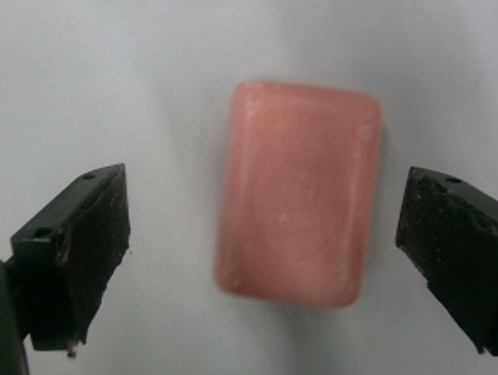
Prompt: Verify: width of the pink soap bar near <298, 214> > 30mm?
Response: yes

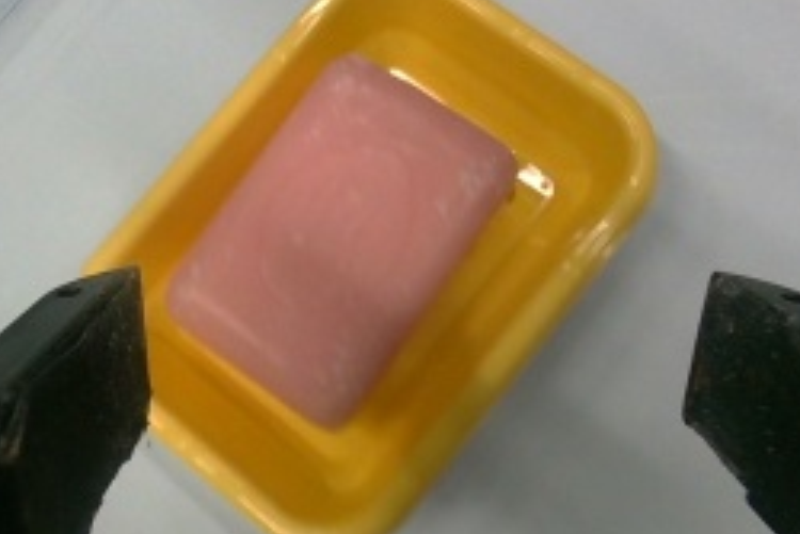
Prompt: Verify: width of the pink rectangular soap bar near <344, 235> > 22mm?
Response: yes

